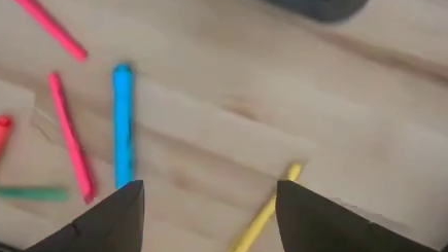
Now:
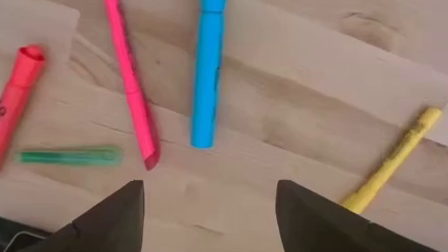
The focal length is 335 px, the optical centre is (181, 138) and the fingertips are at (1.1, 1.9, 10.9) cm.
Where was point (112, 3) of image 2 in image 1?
[55, 88]
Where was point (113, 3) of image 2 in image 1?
[56, 88]
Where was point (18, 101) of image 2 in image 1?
out of view
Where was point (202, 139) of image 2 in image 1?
[121, 181]
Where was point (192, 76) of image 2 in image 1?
[113, 137]
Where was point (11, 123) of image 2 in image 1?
out of view
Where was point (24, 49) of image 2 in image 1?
out of view
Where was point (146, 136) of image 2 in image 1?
[84, 179]
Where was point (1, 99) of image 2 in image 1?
out of view
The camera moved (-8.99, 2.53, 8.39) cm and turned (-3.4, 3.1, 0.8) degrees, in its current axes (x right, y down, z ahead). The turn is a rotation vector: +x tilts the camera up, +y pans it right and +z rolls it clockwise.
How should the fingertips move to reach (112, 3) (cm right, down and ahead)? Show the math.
Same point in image 1: (55, 88)
Lens distortion: small
With the camera's turn undone = (55, 88) rotated by (3.4, -3.1, -0.8) degrees = (32, 68)
Parallax in x = 32 - 112 = -80 px
Pixels from centre = 32 - 181 = -149 px
Depth = (focal length * move right - pixels from centre * move ahead) / parallax = (335 * (-8.99) - (-149) * 8.39) / (-80) = (-3011.65 - (-1250.11)) / (-80) = -1761.54 / (-80) = 22.0 cm
Right of the camera = (x - centre x) * depth / focal length = (112 - 181) * 22.0 / 335 = -4.5 cm
Down from the camera = (y - centre y) * depth / focal length = (3 - 138) * 22.0 / 335 = -8.9 cm
Offset = (right, down, depth) - fingertips = (-4.5, -8.9, 22.0) - (1.1, 1.9, 10.9) = (-5.6, -10.8, 11.1) cm
Is that point where the fingertips would close? no
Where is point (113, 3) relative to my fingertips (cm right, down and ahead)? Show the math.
Same point in image 1: (56, 88)
Lens distortion: small
With the camera's turn undone = (56, 88) rotated by (3.4, -3.1, -0.8) degrees = (33, 68)
Parallax in x = 33 - 113 = -80 px
Pixels from centre = 33 - 181 = -148 px
Depth = (focal length * move right - pixels from centre * move ahead) / parallax = (335 * (-8.99) - (-148) * 8.39) / (-80) = (-3011.65 - (-1241.72)) / (-80) = -1769.93 / (-80) = 22.1 cm
Right of the camera = (x - centre x) * depth / focal length = (113 - 181) * 22.1 / 335 = -4.5 cm
Down from the camera = (y - centre y) * depth / focal length = (3 - 138) * 22.1 / 335 = -8.9 cm
Offset = (right, down, depth) - fingertips = (-4.5, -8.9, 22.1) - (1.1, 1.9, 10.9) = (-5.6, -10.8, 11.2) cm
Is that point where the fingertips would close? no
